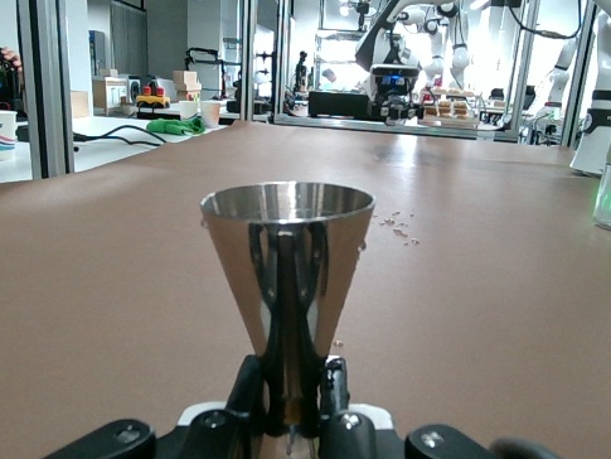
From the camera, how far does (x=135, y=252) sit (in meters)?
0.450

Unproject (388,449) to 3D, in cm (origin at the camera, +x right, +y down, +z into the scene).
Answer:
(2.0, 5.3, 11.8)

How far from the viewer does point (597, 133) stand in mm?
1042

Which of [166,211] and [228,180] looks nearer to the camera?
[166,211]

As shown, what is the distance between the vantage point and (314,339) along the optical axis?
0.424 feet

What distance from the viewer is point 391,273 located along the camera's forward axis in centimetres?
44.0

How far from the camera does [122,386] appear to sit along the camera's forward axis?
0.855 feet

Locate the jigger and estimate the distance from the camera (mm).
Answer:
(289, 281), 118 mm

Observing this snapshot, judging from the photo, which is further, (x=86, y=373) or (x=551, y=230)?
(x=551, y=230)

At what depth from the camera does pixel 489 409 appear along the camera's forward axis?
10.07 inches

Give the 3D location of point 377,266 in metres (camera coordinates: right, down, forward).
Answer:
(0.067, 0.034, 0.453)

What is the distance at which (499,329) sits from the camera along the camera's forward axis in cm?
34.4

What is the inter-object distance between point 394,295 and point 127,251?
9.60 inches

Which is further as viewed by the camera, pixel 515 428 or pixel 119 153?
pixel 119 153

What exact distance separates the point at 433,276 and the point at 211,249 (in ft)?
0.690

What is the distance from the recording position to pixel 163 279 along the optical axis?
0.396 m

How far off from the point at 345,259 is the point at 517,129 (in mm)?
2476

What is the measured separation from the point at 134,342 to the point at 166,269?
12.0cm
